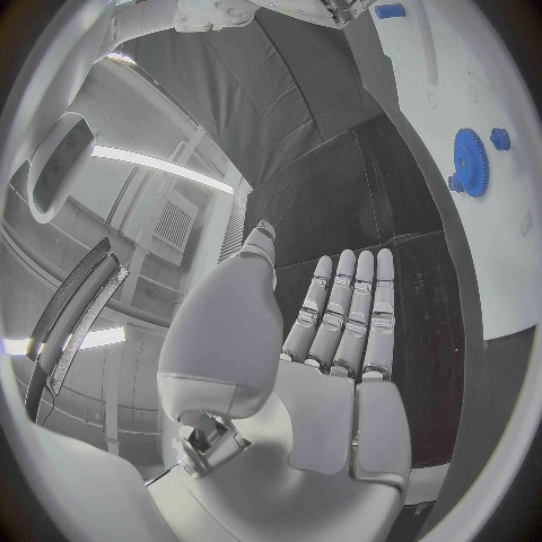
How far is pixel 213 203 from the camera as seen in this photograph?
230.9cm

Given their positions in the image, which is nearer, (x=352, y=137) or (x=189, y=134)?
(x=352, y=137)

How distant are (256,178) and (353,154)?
2.976 ft

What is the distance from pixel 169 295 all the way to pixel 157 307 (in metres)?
0.221

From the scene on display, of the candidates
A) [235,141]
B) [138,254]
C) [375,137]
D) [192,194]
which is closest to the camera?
[375,137]

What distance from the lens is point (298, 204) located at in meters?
0.953

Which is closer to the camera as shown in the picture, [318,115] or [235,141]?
[318,115]

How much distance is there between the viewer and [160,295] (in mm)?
1718

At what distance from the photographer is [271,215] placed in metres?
1.102

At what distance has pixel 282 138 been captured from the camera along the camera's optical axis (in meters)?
1.025

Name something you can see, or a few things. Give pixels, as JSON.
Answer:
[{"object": "blue gear", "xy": [468, 162]}]

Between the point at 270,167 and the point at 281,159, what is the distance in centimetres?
12.7

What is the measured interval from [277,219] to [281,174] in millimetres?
371

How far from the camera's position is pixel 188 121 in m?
1.925

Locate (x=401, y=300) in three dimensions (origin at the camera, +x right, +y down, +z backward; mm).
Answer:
(510, 93, -491)

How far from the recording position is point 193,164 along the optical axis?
2.142 meters

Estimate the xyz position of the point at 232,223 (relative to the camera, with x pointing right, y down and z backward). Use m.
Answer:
(-0.448, -0.417, -1.579)

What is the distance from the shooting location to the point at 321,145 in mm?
949
